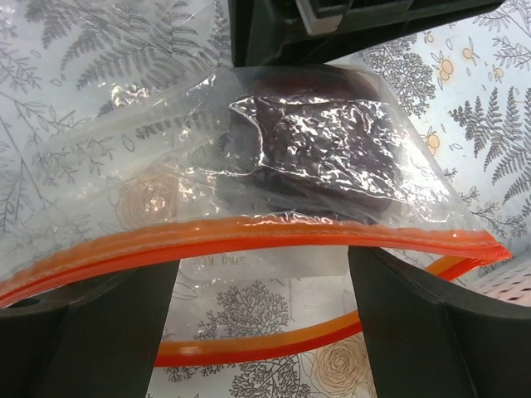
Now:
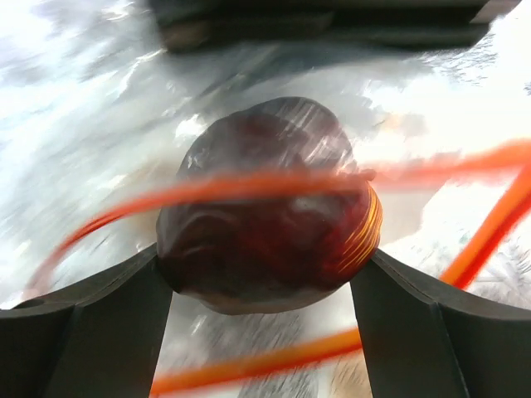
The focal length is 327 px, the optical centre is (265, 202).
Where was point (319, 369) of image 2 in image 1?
[302, 354]
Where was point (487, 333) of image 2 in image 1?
on the gripper
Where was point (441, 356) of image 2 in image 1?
on the gripper
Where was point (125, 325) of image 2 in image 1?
on the gripper
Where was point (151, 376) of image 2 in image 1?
on the gripper
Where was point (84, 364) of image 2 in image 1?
on the gripper
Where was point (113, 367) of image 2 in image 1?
on the gripper
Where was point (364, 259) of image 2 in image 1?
on the gripper
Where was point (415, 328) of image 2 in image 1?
on the gripper
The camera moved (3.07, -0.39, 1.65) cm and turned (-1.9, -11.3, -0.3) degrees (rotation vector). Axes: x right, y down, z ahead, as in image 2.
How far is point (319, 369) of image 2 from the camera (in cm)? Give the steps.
Same point in image 1: (302, 354)
Lens distortion: small
Corrected for the turn = (302, 354) rotated by (1.9, 11.3, 0.3) degrees = (368, 347)
Disparity in x = 368 − 319 = 49 px
Pixels from centre = 368 − 265 = 103 px
Depth = (focal length × move right − pixels from centre × move ahead) ÷ disparity = (327 × 3.07 − 103 × 1.65) ÷ 49 = (1003.89 − 169.95) ÷ 49 = 833.94 ÷ 49 = 17.0 cm
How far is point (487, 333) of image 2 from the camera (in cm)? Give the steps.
Same point in image 1: it moves with the camera, so can't triangulate
Estimated depth ≈ 5.4 cm
